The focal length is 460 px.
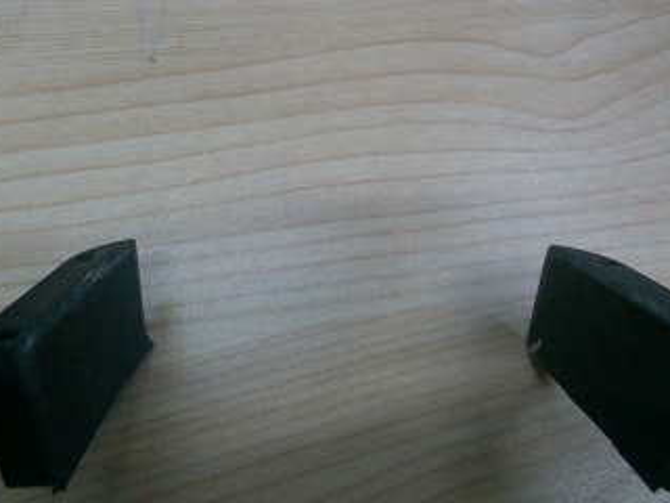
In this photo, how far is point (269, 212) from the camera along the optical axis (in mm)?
114

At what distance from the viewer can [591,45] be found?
0.491 ft

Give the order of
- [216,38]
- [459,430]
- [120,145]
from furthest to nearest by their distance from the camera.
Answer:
1. [216,38]
2. [120,145]
3. [459,430]

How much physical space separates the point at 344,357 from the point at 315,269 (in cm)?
2.2

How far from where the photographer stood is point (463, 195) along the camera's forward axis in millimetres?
121

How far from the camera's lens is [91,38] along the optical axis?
0.135 metres

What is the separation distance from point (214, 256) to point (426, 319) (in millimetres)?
51

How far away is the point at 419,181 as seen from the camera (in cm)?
12.2

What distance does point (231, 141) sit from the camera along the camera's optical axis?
0.122 meters

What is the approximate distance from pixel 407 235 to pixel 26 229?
3.72 inches

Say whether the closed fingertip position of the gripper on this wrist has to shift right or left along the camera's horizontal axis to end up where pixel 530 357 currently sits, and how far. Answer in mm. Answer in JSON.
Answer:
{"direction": "right", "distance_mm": 43}

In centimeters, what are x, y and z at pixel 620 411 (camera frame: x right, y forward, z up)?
(4.4, 7.4, -2.5)

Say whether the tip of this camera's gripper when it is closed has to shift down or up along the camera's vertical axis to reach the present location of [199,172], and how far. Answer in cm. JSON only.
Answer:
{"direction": "up", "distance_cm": 2.8}

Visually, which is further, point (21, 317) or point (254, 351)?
point (254, 351)

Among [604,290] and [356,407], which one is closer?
[604,290]

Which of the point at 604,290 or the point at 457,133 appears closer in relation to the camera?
the point at 604,290

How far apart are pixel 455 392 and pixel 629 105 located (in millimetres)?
102

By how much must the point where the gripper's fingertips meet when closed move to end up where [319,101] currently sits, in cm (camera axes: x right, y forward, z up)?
(-0.4, 1.7, 5.1)

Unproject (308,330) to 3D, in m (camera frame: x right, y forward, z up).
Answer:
(-0.006, 0.102, -0.018)

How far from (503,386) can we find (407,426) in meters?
0.023

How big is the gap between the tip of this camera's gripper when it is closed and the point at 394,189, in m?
0.029

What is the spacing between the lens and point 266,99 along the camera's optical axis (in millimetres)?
130

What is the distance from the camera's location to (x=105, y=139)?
0.119 metres

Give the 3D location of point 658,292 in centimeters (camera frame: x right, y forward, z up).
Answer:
(4.8, 7.2, -0.6)

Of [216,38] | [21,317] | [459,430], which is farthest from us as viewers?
[216,38]

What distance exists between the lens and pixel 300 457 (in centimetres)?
9.0

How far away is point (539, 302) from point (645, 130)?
0.079 m
